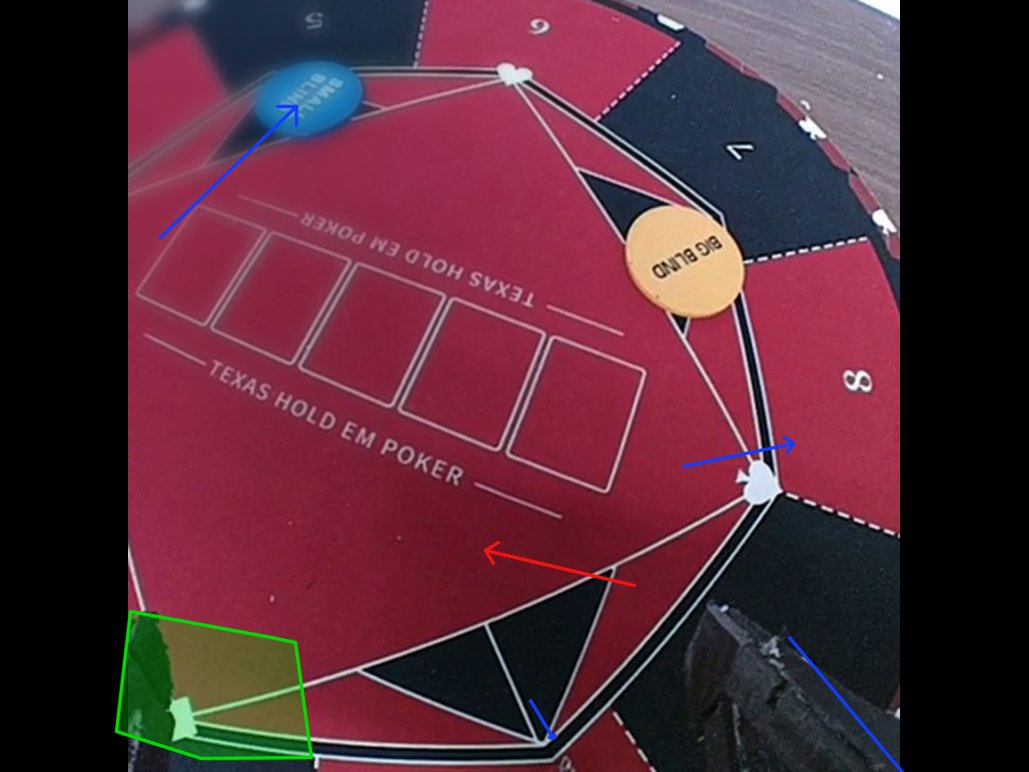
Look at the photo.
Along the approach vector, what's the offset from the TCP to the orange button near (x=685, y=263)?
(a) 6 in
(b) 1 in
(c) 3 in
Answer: a
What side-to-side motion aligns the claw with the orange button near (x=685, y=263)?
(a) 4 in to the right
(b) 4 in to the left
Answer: a
